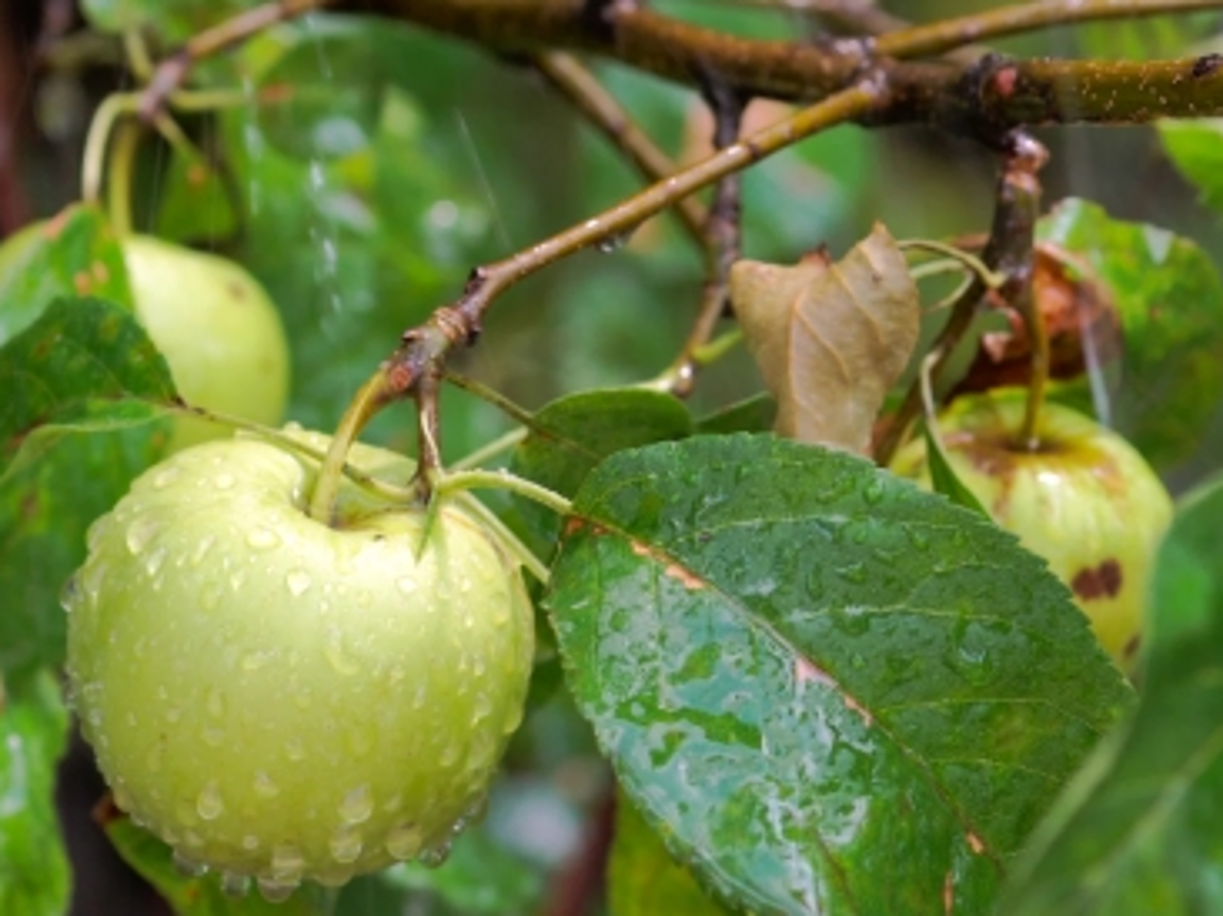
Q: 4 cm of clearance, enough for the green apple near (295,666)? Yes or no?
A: no
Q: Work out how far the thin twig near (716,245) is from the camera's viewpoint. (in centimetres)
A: approx. 47.0 cm
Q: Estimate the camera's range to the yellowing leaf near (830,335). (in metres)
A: approx. 0.407 m
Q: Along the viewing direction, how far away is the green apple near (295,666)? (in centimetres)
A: approx. 36.4 cm
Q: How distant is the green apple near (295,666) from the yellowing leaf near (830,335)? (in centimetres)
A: approx. 9.6 cm
